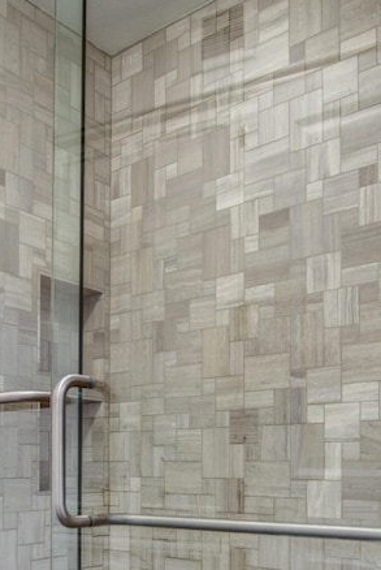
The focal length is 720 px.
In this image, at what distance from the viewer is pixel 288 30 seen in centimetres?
111

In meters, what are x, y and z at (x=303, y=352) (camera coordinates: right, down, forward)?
(0.16, 0.10, 1.02)

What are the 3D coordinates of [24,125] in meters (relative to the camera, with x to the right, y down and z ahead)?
(-0.36, -0.34, 1.62)

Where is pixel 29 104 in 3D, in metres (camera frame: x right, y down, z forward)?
(-0.35, -0.39, 1.62)

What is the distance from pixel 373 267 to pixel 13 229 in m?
0.88

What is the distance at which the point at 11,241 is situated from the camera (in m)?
1.59

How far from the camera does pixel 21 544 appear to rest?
1475 mm

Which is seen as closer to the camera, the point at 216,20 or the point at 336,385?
the point at 336,385

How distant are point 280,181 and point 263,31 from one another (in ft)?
0.77

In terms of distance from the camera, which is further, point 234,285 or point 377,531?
point 234,285

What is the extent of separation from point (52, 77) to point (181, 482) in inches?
34.7

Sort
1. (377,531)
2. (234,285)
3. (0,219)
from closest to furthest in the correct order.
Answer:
(377,531) < (234,285) < (0,219)

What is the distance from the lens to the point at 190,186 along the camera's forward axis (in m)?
1.16

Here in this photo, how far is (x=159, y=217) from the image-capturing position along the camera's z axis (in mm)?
1182

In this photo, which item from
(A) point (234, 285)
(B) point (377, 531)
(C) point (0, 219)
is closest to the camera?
(B) point (377, 531)

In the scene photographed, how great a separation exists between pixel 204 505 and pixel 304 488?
6.6 inches

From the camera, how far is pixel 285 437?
3.33 feet

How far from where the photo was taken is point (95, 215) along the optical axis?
1.23m

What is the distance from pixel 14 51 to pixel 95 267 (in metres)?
0.69

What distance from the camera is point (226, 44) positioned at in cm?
116

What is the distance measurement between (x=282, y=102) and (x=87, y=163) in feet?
1.16

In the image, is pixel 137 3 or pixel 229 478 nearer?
pixel 229 478

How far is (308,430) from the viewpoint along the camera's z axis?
1.00 m
